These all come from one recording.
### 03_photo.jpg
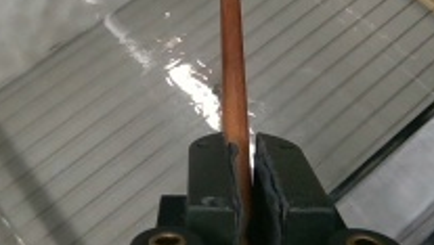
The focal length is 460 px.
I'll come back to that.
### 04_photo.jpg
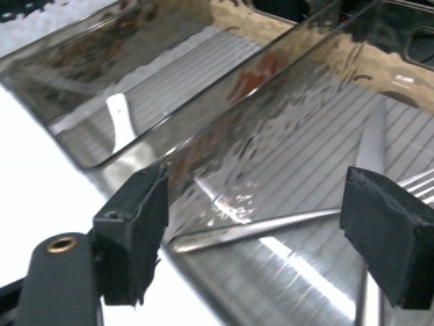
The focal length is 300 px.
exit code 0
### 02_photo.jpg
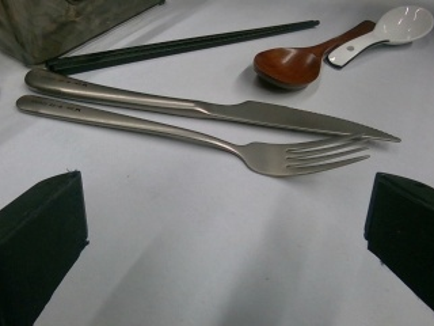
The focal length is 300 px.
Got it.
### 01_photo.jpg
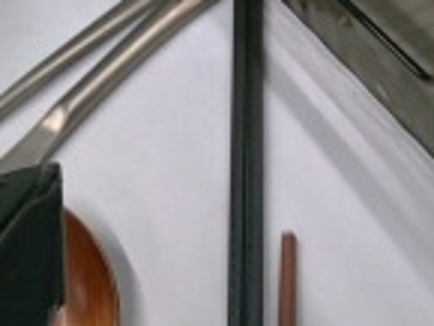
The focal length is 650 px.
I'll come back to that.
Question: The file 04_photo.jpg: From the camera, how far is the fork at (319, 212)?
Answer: Its depth is about 0.207 m.

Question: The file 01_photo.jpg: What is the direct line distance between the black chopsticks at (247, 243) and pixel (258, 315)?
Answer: About 0.024 m.

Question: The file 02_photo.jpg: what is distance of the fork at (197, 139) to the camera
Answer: About 0.166 m.

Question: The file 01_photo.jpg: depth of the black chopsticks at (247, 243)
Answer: Its depth is about 0.205 m.

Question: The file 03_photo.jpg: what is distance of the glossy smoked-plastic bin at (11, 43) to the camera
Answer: It's 0.211 m away.

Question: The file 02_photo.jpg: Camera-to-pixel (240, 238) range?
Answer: Around 0.138 m.

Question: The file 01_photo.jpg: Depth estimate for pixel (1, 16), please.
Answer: Around 0.291 m.

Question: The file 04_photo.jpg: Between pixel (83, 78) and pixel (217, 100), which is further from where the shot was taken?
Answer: Probably pixel (83, 78).

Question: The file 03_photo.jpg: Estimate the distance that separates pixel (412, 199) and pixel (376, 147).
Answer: Around 0.027 m.

